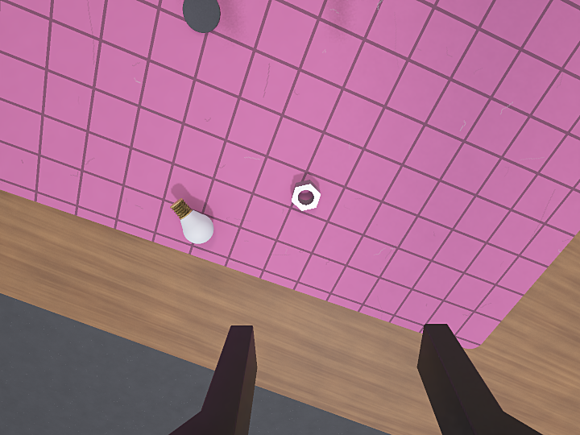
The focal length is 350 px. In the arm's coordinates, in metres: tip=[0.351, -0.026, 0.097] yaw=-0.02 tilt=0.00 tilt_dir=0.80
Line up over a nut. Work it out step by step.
Nut: pixel (305, 203)
Going straight down, the gripper lands at: (315, 180)
Error right in the image ≈ -0.008 m
Error up in the image ≈ -0.016 m
Image right, in the arm's axes = (cos(yaw), sin(yaw)) = (cos(-0.02), sin(-0.02)) = (1.000, -0.020)
Image up, in the arm's axes = (-sin(yaw), cos(yaw)) = (0.020, 1.000)
Move = error right * image right + error up * image up = -0.008 * (1.000, -0.020) + (-0.016) * (0.020, 1.000) = (-0.008, -0.016) m
Goal = tip + move = (0.351, -0.026) + (-0.008, -0.016) = (0.343, -0.042) m
Distance to move = sqrt((-0.008)^2 + (-0.016)^2) = 0.018 m
Lined up to begin with (within 0.02 m)? 0.018 < 0.02, so yes
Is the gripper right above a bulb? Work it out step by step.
Bulb: pixel (193, 222)
Going straight down, the gripper lands at: (315, 180)
Error right in the image ≈ -0.092 m
Error up in the image ≈ -0.024 m
Image right, in the arm's axes = (cos(yaw), sin(yaw)) = (cos(-0.02), sin(-0.02)) = (1.000, -0.020)
Image up, in the arm's axes = (-sin(yaw), cos(yaw)) = (0.020, 1.000)
Move = error right * image right + error up * image up = -0.092 * (1.000, -0.020) + (-0.024) * (0.020, 1.000) = (-0.092, -0.022) m
Goal = tip + move = (0.351, -0.026) + (-0.092, -0.022) = (0.259, -0.048) m
Distance to move = sqrt((-0.092)^2 + (-0.022)^2) = 0.095 m
Lined up (within 0.02 m)? 0.095 >= 0.02, so no
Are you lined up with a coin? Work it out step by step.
Coin: pixel (201, 14)
Going straight down, the gripper lands at: (315, 180)
Error right in the image ≈ -0.070 m
Error up in the image ≈ 0.111 m
Image right, in the arm's axes = (cos(yaw), sin(yaw)) = (cos(-0.02), sin(-0.02)) = (1.000, -0.020)
Image up, in the arm's axes = (-sin(yaw), cos(yaw)) = (0.020, 1.000)
Move = error right * image right + error up * image up = -0.070 * (1.000, -0.020) + 0.111 * (0.020, 1.000) = (-0.068, 0.112) m
Goal = tip + move = (0.351, -0.026) + (-0.068, 0.112) = (0.283, 0.086) m
Distance to move = sqrt((-0.068)^2 + 0.112^2) = 0.131 m
Lined up (within 0.02 m)? 0.131 >= 0.02, so no
